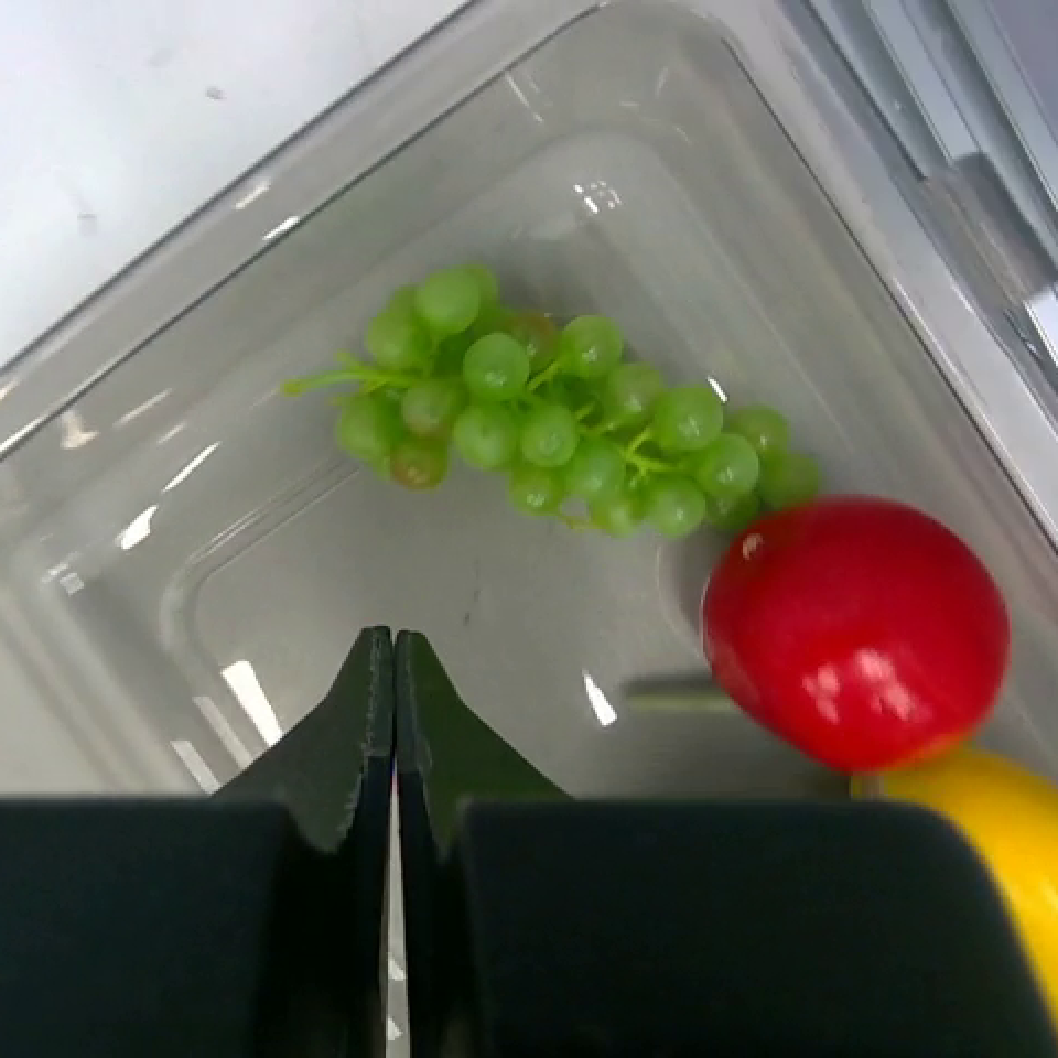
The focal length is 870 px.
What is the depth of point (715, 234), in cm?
27.4
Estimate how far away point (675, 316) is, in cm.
27.8
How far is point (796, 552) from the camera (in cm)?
23.1
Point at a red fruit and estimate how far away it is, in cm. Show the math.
Location: (858, 633)
Edge pixels: (787, 737), (931, 521)
Size in pixels = sqrt((931 - 787)^2 + (737 - 521)^2) = 260 px
True size: about 6.9 cm
Distance from the camera = focal length * true size / size in pixels = 870 * 6.9 / 260 = 23.1 cm
